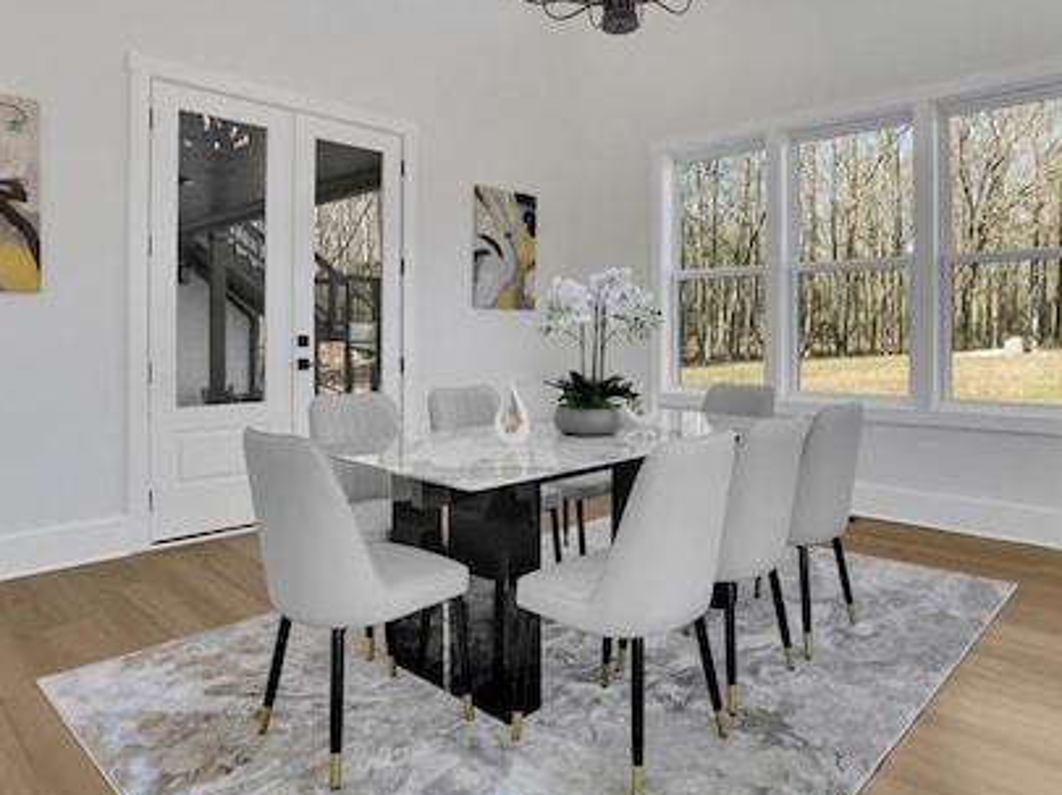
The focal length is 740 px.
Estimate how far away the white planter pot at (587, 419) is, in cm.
274.0
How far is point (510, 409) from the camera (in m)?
2.572
